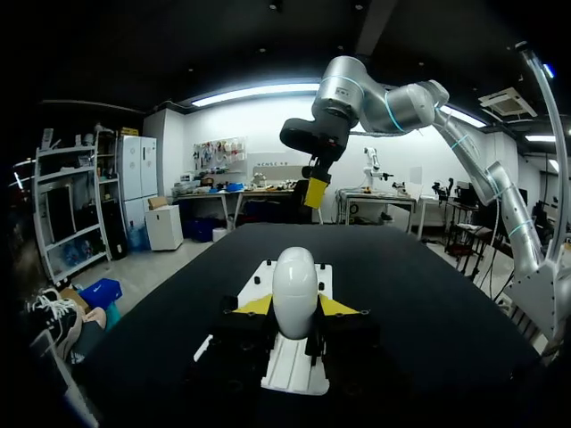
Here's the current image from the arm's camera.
> How far does the board at <291, 364> lie from the point of view of this shot? [centimetres] No need to be exact.
~17 cm
> So how far is the point at <241, 81> from the point at <385, 96>? [centimetres] No need to be exact.
~324 cm
> Give the depth of the case at <295, 287> relative to the camera. [centimetres] No need to be exact.
~9 cm
> When you look at this picture and think about how far things are from the camera, which would you say is nearer, the point at <241, 81> or the point at <206, 141>?
the point at <241, 81>
> Find the real distance, not the image one, between the case at <295, 287> and the board at <291, 364>. [centimetres] No need to be exact.
~15 cm
> How far off is the point at <385, 96> from whoever took this picture? [centimetres] No need to be exact.
~31 cm
> How far away does the point at <367, 251> sit from the point where this was shot? [centimetres] No need to be exact.
~52 cm
